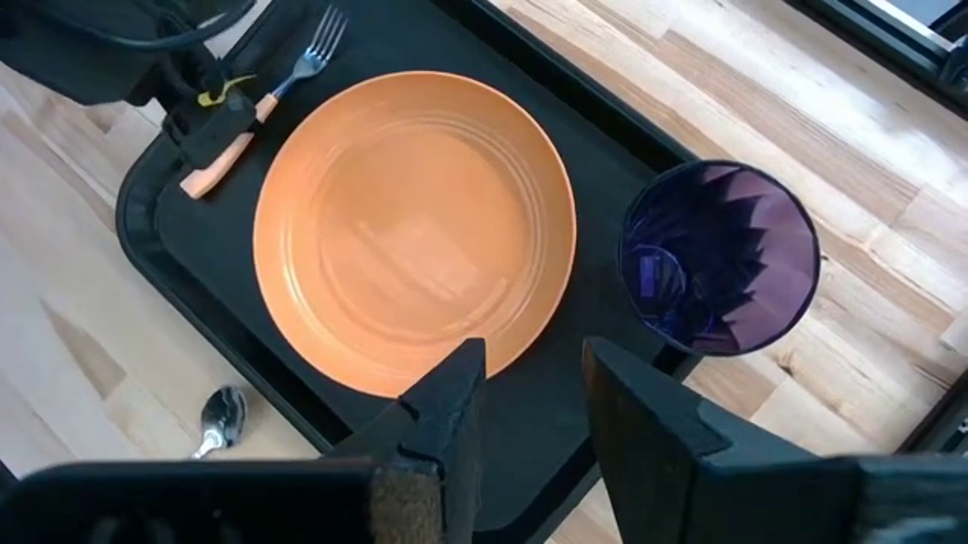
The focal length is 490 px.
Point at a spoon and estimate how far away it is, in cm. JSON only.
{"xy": [223, 413], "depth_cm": 39.4}
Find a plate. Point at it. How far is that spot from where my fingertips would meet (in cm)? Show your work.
Where the fingertips would meet: at (540, 356), depth ~ 10.9 cm
Plate: at (415, 236), depth ~ 40.1 cm
Forward = object depth - fingertip depth = 40.1 - 10.9 = 29.2 cm
Right of the fingertips ~ -7.4 cm
Down from the fingertips ~ -4.9 cm
Total distance = sqrt(forward**2 + right**2 + down**2) = sqrt(29.2**2 + (-7.4)**2 + (-4.9)**2) = 30.5 cm
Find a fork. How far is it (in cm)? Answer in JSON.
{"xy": [330, 23], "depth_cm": 43.0}
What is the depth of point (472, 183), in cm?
39.8
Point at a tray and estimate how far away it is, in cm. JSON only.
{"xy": [186, 236], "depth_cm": 42.7}
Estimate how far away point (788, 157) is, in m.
0.378
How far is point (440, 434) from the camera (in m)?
0.063
